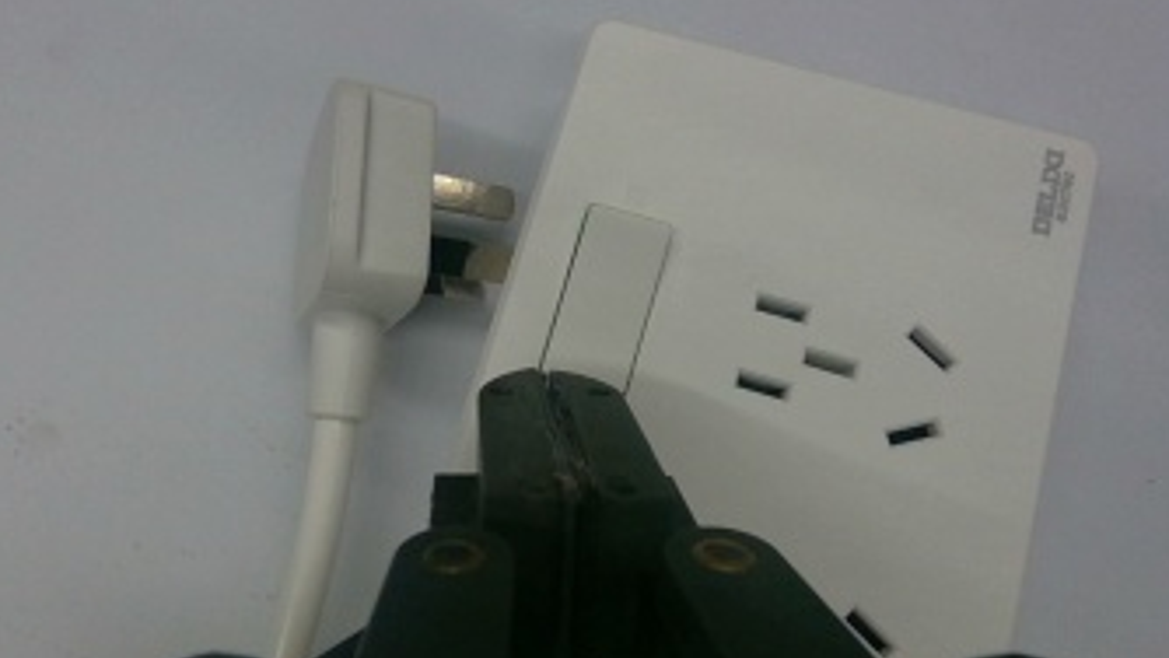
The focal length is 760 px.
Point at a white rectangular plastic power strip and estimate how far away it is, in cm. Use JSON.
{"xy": [803, 243], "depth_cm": 11.8}
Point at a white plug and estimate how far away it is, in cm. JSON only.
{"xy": [376, 187], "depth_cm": 11.4}
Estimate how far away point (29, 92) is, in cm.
15.5
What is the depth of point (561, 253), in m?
0.12
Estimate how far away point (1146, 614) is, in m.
0.13
